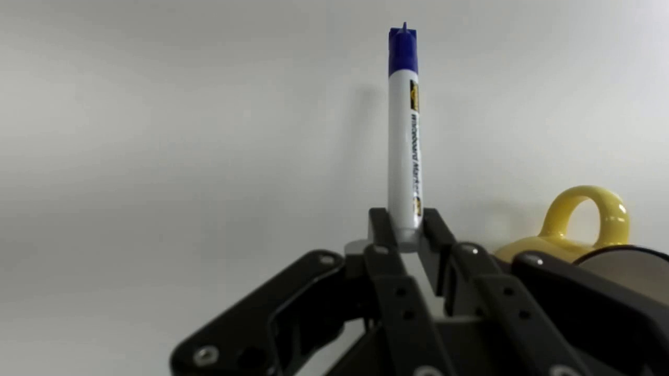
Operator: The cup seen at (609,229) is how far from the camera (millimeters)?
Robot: About 227 mm
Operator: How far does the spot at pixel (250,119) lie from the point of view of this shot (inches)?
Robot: About 10.8 in
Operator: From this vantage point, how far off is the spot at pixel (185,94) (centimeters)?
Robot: About 27.1 cm
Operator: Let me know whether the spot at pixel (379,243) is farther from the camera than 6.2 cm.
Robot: Yes
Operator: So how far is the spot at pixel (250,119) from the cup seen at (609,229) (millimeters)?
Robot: About 239 mm
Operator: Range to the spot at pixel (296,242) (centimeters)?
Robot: About 27.6 cm
